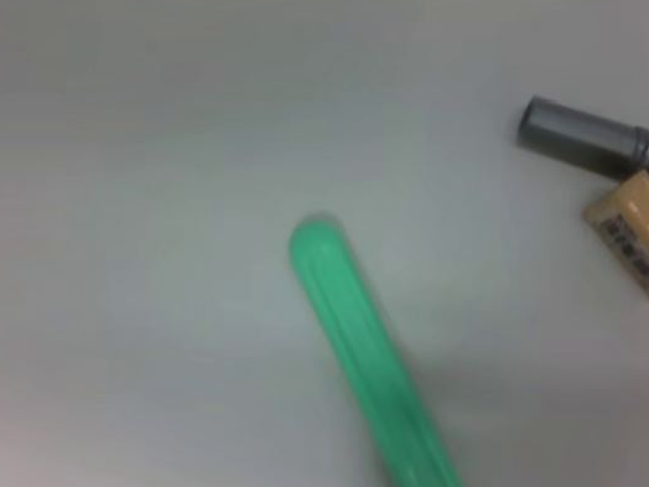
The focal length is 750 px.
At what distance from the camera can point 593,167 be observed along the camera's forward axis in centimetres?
21.6

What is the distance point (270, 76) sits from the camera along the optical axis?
8.71 inches

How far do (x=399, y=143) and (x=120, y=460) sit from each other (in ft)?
0.38

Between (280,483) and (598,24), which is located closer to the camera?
(280,483)

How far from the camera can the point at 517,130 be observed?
0.723ft

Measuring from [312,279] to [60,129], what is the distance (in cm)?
8.5

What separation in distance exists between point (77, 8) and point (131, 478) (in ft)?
0.45

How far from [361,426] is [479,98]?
0.331 ft

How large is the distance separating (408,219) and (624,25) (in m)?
0.09

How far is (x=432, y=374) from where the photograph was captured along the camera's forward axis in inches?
8.12

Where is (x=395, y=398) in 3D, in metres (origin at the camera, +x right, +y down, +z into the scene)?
(0.019, 0.041, 0.201)

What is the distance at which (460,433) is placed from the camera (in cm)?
20.4

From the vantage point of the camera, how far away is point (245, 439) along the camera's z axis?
0.20 m

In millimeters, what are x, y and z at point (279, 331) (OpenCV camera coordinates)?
(-12, 24, 207)

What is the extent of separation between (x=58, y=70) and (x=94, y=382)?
0.299 ft

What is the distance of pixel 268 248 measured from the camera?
0.21 meters

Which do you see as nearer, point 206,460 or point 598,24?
point 206,460

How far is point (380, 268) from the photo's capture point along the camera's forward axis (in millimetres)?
211

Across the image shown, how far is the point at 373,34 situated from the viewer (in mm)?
225

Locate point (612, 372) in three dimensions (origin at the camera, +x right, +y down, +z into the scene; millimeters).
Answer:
(79, 35, 209)
